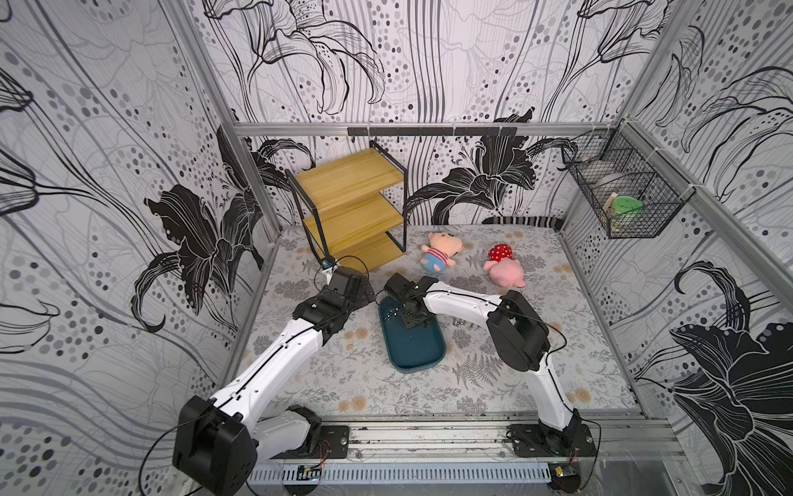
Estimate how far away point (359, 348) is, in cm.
91.6
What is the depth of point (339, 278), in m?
0.609
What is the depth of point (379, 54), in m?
0.799
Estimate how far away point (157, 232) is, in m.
0.673
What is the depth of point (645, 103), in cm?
85.6
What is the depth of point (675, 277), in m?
0.763
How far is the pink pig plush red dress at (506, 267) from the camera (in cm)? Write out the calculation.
Real size ≈ 18.5 cm
Edges: (488, 249), (525, 285)
Size in pixels = √((525 − 488)² + (285 − 249)²) = 52 px
Focal length ≈ 300 px
Distance from the camera = focal length × real size / size in pixels = 300 × 18.5 / 52 = 106.7 cm
